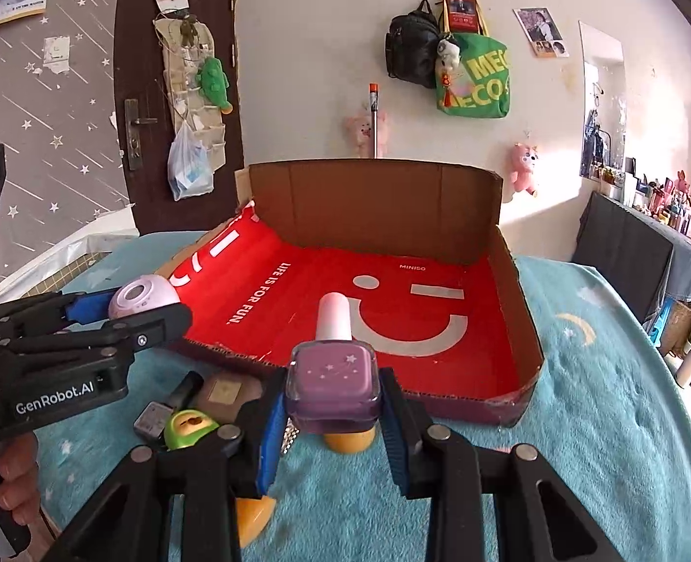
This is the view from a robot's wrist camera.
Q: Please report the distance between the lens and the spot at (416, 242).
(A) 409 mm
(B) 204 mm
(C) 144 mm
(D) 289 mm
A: (A)
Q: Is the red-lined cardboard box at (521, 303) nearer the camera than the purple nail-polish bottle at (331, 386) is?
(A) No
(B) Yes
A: (A)
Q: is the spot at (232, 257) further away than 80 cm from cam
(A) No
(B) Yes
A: (A)
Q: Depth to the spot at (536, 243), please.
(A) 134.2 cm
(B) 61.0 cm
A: (A)
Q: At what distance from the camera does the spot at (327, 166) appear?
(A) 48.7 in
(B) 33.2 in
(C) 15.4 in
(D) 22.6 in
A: (C)
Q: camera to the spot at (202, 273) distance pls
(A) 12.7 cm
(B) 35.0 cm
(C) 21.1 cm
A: (B)
